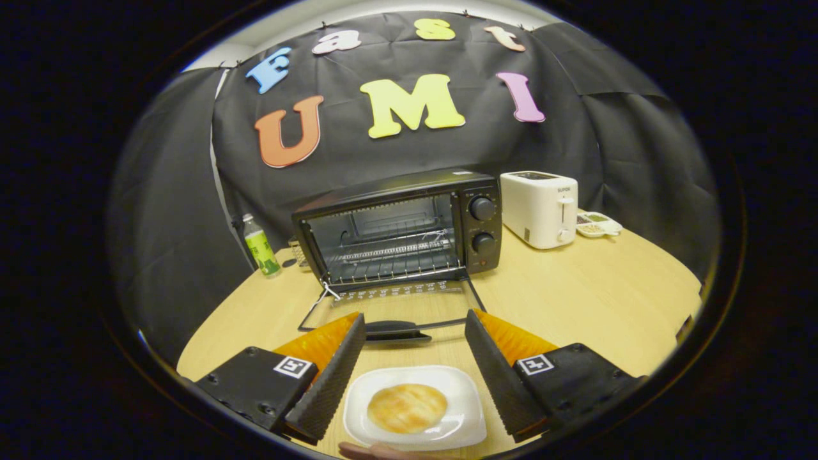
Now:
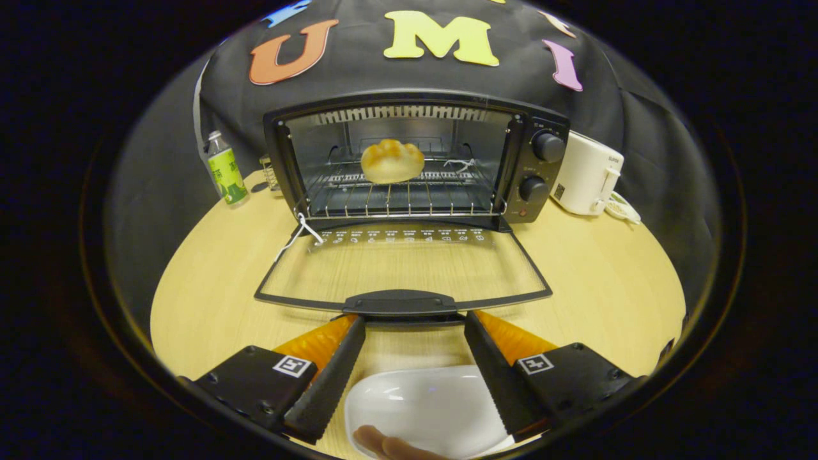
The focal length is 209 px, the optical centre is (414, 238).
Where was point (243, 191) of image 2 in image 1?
[276, 265]
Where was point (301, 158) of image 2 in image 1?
[321, 244]
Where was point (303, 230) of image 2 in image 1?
[327, 292]
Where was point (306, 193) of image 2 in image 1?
[327, 269]
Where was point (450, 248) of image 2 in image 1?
[429, 297]
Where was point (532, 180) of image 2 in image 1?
[480, 237]
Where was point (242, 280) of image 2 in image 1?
[282, 327]
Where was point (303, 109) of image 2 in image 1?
[319, 212]
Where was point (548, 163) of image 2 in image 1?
[488, 221]
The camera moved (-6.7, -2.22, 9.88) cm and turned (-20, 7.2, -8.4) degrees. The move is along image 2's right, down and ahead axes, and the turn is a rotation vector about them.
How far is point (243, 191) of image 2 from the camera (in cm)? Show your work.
Match in image 1: (276, 265)
Lens distortion: too large to triangulate
Estimated depth ~ 33.4 cm
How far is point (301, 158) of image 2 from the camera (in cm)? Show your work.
Match in image 1: (321, 244)
Lens distortion: too large to triangulate
Estimated depth ~ 20.0 cm
